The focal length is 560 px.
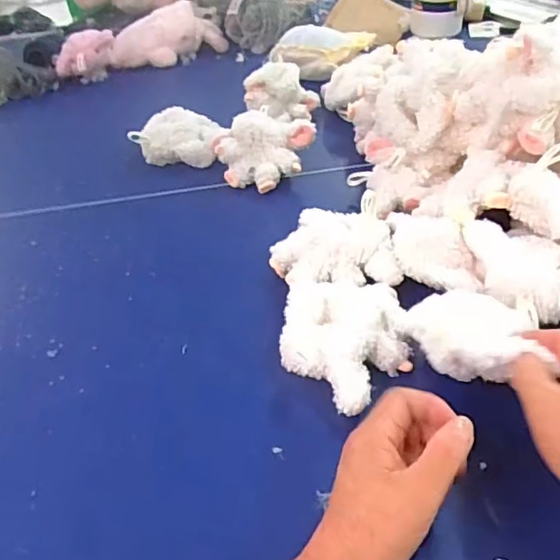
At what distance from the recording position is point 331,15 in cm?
106.5

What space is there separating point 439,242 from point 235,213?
0.265 metres

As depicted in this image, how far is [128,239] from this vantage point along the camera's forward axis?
2.172 feet

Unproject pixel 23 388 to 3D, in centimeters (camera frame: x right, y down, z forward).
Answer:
(-22.8, 9.7, 50.3)

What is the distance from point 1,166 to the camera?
2.786ft

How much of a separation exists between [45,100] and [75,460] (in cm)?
76.2

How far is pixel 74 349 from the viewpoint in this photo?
53.4 cm

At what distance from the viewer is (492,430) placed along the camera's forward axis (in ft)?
1.396

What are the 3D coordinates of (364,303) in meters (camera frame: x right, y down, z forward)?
(0.074, 0.021, 0.492)

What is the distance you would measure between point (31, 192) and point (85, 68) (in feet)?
1.016

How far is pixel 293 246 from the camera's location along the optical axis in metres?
0.577

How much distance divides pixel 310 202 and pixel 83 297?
0.288 m

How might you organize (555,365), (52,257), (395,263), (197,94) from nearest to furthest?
(555,365) < (395,263) < (52,257) < (197,94)

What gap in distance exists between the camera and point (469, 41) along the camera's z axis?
106.3cm

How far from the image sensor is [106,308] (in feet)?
1.875

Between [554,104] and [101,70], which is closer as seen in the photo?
[554,104]

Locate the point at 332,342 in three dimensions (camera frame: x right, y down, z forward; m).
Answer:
(0.044, 0.053, 0.473)

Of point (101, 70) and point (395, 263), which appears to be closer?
point (395, 263)

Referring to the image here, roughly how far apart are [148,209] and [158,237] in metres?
0.060

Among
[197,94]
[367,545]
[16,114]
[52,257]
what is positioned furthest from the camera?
[197,94]

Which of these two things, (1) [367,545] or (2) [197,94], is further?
(2) [197,94]

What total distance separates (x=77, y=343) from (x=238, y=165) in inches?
11.85

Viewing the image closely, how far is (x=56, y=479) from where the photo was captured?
434 mm
